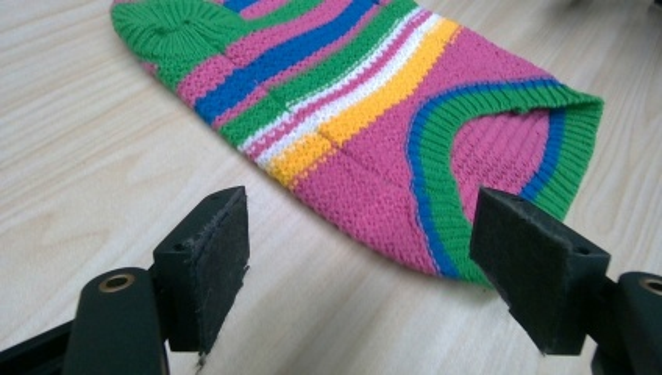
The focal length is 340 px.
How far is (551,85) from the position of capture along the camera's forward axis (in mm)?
193

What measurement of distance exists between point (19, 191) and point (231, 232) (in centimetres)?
11.4

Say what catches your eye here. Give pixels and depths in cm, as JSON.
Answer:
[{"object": "sweater", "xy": [367, 110], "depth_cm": 17.1}]

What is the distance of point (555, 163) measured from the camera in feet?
0.559

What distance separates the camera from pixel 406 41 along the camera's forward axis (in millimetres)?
202

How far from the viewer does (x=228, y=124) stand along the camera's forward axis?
158 millimetres

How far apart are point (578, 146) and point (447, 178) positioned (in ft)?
0.269

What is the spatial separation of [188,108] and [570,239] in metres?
0.164

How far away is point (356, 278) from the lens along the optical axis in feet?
0.451

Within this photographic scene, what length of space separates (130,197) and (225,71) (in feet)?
0.248

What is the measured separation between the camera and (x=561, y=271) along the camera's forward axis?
0.218 ft

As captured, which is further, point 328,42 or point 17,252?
point 328,42

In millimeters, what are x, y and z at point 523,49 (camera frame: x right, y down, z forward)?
(131, -94, 229)

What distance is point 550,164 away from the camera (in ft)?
0.556

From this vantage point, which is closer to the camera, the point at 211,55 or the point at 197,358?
the point at 197,358

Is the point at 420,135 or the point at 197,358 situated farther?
the point at 420,135

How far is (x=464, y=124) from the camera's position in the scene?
178mm

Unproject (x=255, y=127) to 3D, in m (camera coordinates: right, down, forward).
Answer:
(-0.036, -0.028, 0.159)
